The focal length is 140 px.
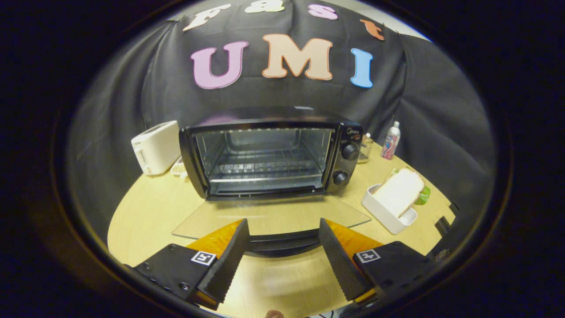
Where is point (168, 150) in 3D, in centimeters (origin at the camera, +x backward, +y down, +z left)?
(-36.8, -5.6, 39.4)

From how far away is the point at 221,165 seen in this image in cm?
32.3

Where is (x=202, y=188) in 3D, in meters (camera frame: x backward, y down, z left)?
(-0.245, 0.053, 0.161)

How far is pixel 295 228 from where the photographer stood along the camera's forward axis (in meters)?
0.24

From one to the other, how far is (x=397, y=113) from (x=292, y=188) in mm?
1087

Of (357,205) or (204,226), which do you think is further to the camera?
(357,205)

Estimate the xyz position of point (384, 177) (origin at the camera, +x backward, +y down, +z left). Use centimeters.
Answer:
(-40.6, 5.0, -33.2)

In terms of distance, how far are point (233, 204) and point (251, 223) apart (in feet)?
0.23

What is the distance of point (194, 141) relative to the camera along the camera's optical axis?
0.20m

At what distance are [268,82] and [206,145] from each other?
0.52 metres

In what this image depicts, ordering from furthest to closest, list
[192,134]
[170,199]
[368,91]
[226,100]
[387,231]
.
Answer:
1. [368,91]
2. [226,100]
3. [170,199]
4. [387,231]
5. [192,134]

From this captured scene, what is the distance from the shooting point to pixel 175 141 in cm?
40.9

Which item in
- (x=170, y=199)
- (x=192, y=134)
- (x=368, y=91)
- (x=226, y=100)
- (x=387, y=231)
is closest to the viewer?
(x=192, y=134)

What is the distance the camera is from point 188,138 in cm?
19.1

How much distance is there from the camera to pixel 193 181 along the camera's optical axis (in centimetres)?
23.5

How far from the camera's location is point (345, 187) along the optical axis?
35.3cm

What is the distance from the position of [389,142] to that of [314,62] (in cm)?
56.3

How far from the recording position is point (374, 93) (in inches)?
26.69

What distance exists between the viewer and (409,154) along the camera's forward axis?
2.529 ft

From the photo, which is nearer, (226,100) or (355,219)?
(355,219)

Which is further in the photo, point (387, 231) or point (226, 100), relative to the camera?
point (226, 100)

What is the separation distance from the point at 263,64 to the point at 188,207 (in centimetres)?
69.5

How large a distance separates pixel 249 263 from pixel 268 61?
0.80 meters
